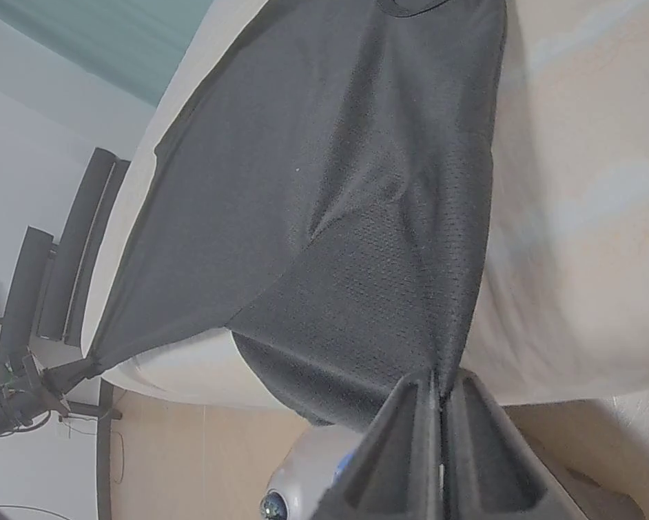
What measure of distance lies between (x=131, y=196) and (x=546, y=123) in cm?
87.4

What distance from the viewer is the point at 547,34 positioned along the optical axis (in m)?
0.119

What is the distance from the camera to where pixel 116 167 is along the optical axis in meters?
2.241

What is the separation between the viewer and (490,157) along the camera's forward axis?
0.121 m

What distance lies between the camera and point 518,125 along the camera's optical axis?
124mm

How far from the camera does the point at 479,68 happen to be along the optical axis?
131 millimetres

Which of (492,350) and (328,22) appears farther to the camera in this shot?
(328,22)

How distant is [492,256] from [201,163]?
369 millimetres

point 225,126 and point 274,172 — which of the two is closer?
point 274,172

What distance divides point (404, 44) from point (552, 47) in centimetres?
9.1

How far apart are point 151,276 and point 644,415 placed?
0.622 meters

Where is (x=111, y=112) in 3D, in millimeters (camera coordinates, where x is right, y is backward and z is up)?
(-1560, -2314, 941)

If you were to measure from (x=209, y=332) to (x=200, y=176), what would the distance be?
7.49 inches

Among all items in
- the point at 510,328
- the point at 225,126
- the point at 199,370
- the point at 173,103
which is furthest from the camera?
the point at 173,103

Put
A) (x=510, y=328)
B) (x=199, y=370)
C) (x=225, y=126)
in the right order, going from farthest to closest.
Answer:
(x=225, y=126) → (x=199, y=370) → (x=510, y=328)

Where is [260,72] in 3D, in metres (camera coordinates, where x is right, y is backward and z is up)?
(-0.079, -0.366, 0.199)

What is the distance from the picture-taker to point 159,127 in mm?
836

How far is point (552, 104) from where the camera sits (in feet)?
0.371

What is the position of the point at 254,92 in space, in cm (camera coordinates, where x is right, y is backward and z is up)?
(-8.1, -35.8, 17.1)

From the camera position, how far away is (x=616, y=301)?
90 mm

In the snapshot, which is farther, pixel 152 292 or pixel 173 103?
pixel 173 103

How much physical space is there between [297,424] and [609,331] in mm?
878

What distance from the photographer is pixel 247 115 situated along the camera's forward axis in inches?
13.69
